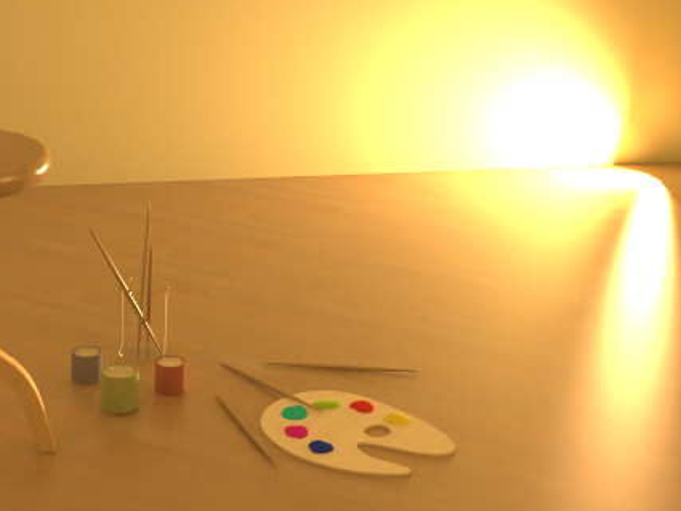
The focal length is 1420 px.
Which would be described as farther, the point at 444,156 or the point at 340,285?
the point at 444,156

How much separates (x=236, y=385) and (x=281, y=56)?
163 centimetres

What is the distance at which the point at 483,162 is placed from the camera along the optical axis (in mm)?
4608

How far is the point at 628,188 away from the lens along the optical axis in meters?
4.49

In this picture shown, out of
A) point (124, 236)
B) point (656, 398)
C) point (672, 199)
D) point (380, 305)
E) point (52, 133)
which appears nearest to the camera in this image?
point (656, 398)

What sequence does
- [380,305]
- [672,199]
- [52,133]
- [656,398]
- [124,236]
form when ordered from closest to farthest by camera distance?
1. [656,398]
2. [380,305]
3. [124,236]
4. [52,133]
5. [672,199]

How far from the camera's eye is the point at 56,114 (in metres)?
4.09

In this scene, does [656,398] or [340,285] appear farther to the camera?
[340,285]

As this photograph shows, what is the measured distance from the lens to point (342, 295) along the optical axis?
11.2 feet

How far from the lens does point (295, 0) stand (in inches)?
166

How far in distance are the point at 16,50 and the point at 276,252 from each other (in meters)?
0.99

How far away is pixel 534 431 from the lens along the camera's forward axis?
2.75 meters

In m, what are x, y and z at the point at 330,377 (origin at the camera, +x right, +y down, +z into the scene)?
(-0.02, 0.25, 2.94)

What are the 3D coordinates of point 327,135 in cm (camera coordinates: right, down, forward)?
(-4, -37, 439)

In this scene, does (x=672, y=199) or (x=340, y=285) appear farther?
(x=672, y=199)

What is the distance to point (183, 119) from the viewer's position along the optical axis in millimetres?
4221

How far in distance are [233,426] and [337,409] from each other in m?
0.21

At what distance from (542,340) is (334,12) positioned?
4.89ft

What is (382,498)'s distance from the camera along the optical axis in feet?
8.07

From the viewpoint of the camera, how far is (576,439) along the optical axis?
8.93 feet

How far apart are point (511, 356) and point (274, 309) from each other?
1.84 feet

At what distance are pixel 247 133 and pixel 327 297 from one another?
106 centimetres

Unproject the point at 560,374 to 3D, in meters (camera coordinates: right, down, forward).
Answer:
(0.46, 0.25, 3.02)
